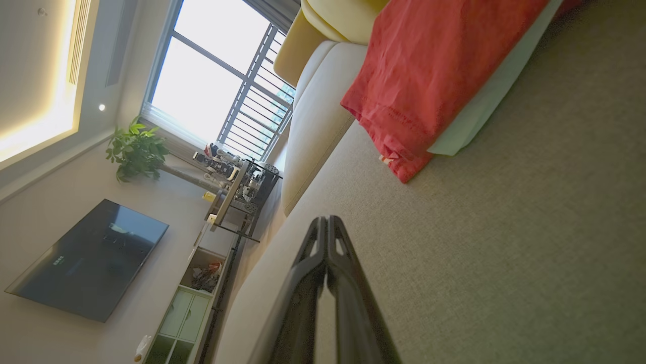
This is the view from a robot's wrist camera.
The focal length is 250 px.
garment (x, y) = column 434, row 71
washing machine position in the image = no washing machine in this image
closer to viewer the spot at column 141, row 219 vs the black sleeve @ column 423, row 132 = can't see any black sleeve
distance camera to the spot at column 52, row 280 = 6.2 feet
